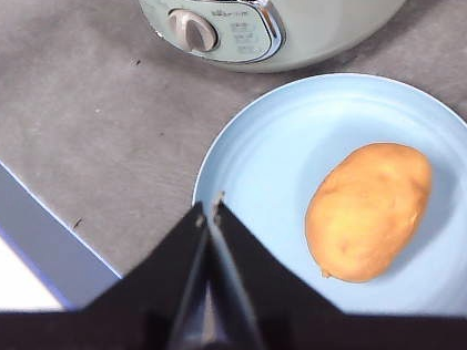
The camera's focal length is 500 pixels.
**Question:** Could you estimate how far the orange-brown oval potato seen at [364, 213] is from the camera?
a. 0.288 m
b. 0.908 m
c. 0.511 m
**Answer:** a.

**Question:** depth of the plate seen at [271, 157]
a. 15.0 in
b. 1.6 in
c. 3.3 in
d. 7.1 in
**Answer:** a.

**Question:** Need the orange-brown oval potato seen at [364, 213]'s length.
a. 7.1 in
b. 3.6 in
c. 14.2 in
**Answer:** b.

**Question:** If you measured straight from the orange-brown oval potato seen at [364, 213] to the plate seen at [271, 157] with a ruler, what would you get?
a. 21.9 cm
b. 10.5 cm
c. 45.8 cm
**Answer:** b.

